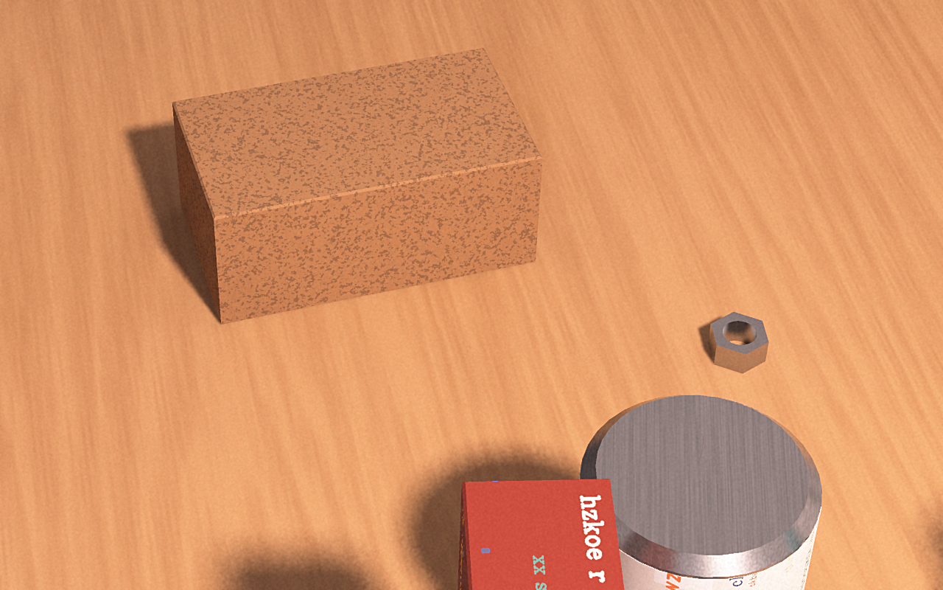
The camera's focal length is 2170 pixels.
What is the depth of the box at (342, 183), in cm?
83.3
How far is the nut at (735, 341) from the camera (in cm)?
76.0
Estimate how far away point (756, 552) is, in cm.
56.9
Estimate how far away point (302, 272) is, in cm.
79.1
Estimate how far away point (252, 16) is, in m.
0.94
